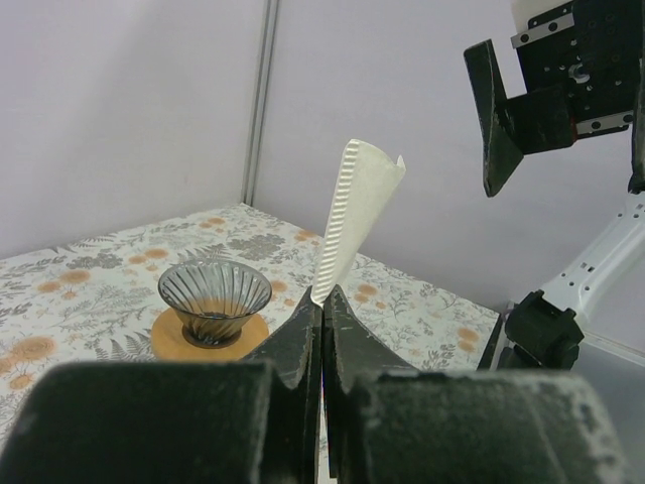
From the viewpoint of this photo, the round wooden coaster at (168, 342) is 383 mm away.
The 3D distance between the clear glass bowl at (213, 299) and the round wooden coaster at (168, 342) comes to 69 mm.
